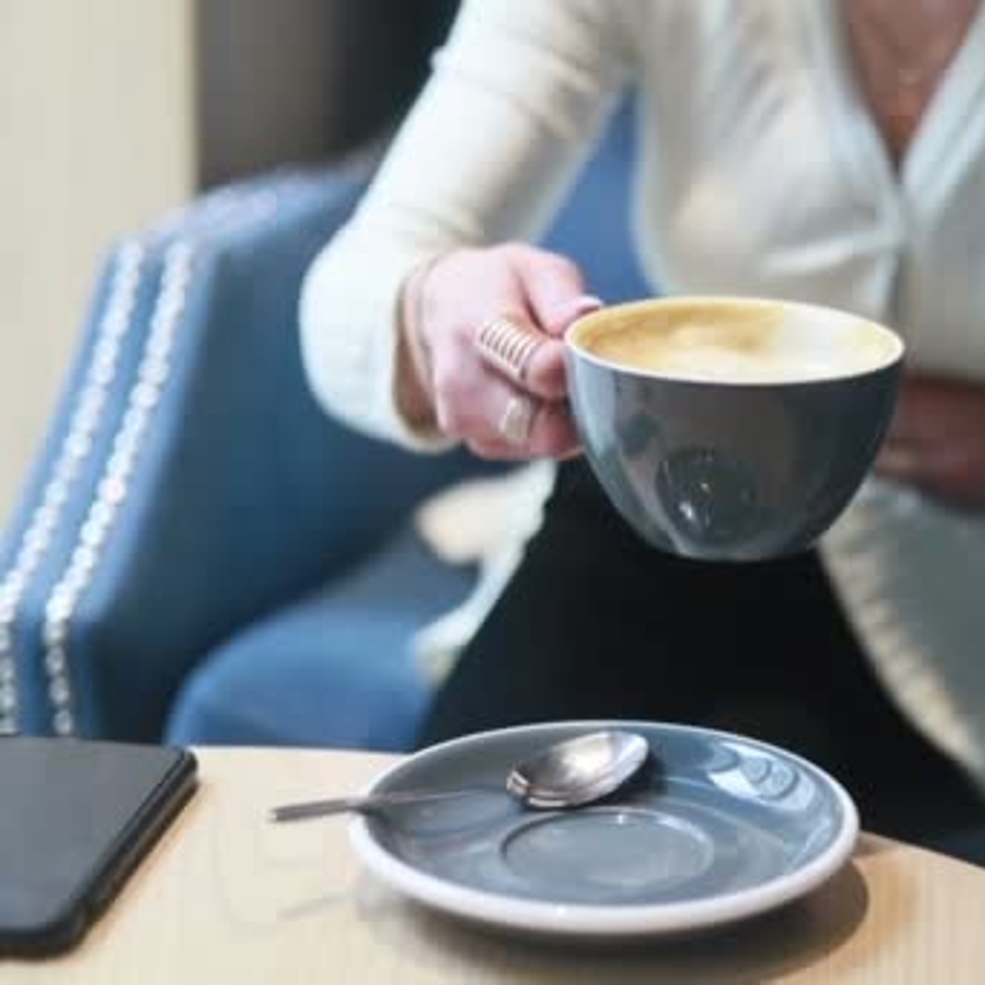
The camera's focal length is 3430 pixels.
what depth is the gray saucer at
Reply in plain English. About 1.030 metres.
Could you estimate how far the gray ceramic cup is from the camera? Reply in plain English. 1.007 metres from the camera.
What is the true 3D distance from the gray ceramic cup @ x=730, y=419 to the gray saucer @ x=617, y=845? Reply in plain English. Approximately 0.134 metres.
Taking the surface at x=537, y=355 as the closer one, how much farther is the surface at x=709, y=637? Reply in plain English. 0.243 metres, approximately.
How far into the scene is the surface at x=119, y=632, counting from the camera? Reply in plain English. The camera is 1.434 metres from the surface at x=119, y=632.
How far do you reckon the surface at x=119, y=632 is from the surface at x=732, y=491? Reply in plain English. About 0.494 metres apart.
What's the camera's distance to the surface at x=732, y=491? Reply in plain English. Its depth is about 1.027 metres.
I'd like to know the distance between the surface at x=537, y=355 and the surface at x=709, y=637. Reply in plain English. It comes to 0.266 metres.
